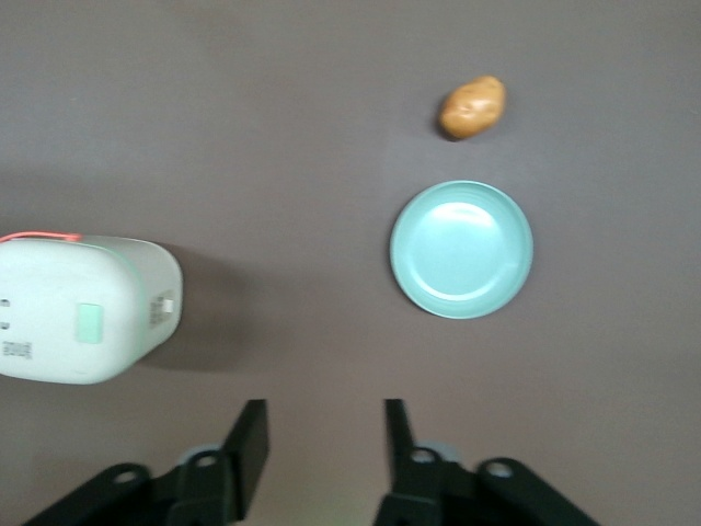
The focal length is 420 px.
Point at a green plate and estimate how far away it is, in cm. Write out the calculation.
Pixel: (461, 247)
Opposite edges: (390, 249), (532, 249)
Size in pixels = 532 - 390 = 142 px
Real size ~ 20.4 cm
Distance from the camera = focal length * real size / size in pixels = 420 * 20.4 / 142 = 60.3 cm
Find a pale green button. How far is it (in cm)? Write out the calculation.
Pixel: (89, 333)
Opposite edges: (89, 304), (89, 342)
Size in pixels = 342 - 304 = 38 px
Real size ~ 4.3 cm
Distance from the camera = focal length * real size / size in pixels = 420 * 4.3 / 38 = 47.5 cm
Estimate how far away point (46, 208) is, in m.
0.62
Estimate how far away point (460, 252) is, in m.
0.62
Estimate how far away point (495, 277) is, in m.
0.62
